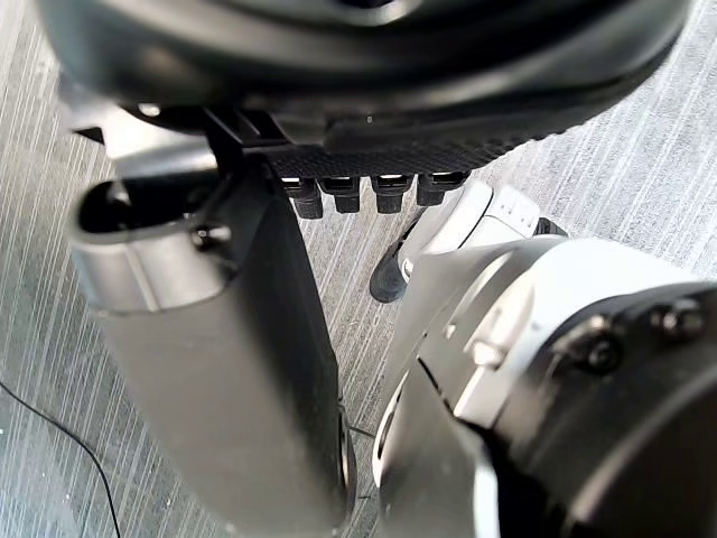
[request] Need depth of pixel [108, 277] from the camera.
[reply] 1.6 inches.
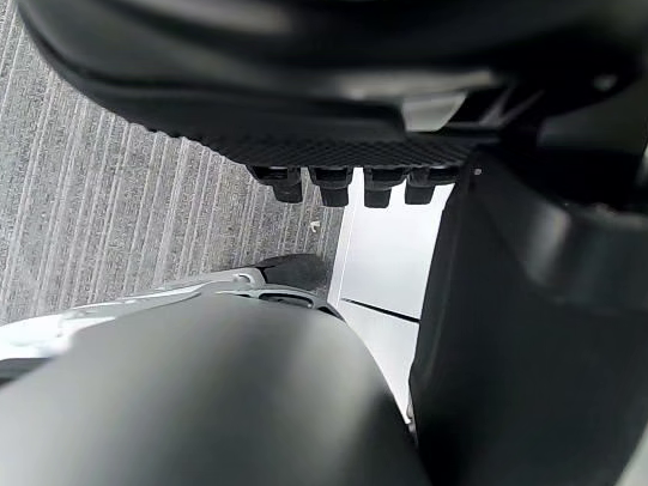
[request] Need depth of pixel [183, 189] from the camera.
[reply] 23.9 inches.
